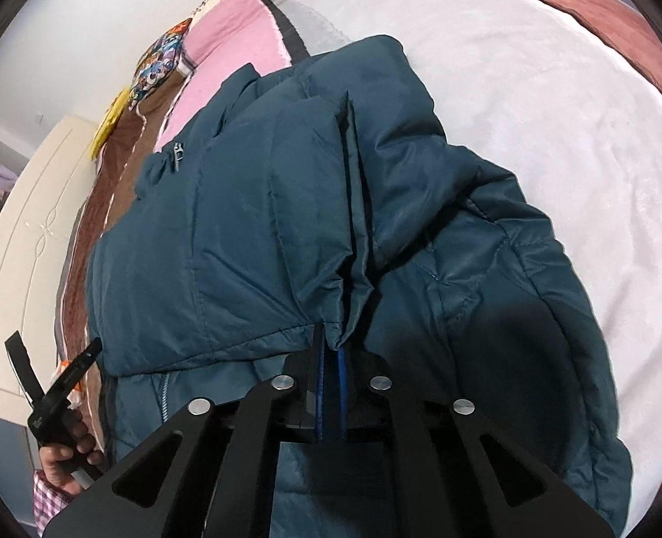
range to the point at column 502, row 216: 4.3 in
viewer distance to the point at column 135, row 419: 7.3 in
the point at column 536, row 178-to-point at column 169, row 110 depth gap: 17.6 in
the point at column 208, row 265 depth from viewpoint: 5.0 in
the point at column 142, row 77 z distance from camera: 27.8 in
